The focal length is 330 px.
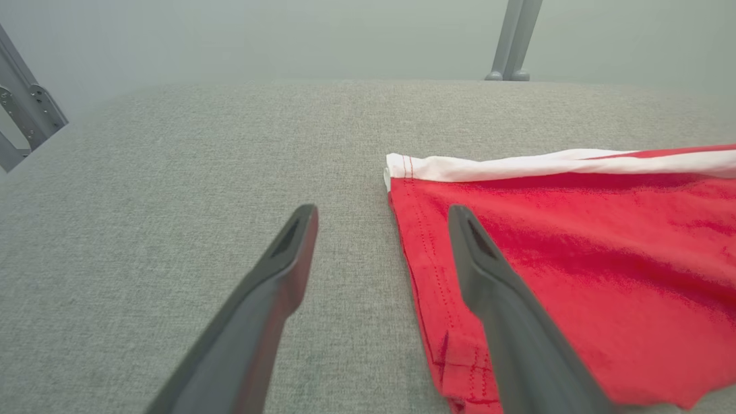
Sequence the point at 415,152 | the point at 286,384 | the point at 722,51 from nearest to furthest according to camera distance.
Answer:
the point at 286,384 < the point at 415,152 < the point at 722,51

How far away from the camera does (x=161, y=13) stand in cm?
56.0

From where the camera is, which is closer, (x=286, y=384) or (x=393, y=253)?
(x=286, y=384)

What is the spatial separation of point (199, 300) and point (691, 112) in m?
0.447

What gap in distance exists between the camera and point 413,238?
18.9 cm

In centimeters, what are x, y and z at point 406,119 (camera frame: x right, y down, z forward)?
(3.4, -7.7, 28.9)

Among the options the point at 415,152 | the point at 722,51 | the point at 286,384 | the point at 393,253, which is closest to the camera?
the point at 286,384

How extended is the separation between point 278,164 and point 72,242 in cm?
13.6

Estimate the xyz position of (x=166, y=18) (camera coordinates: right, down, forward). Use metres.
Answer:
(-0.354, -0.332, 0.567)

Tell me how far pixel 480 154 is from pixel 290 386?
7.83 inches

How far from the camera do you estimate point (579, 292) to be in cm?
16.7

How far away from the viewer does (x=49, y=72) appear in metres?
0.609

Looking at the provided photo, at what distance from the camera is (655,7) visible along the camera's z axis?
540 millimetres

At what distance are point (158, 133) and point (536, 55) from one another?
658mm

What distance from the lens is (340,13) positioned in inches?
22.83

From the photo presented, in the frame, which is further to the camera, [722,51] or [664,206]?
[722,51]

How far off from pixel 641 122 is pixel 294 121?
31.3 centimetres

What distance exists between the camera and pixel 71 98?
65.1 centimetres

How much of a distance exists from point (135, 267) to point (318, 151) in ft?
0.459

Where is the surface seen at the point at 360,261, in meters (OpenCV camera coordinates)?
(-0.004, 0.031, 0.186)

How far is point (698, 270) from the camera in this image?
0.524 ft

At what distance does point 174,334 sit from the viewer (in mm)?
160
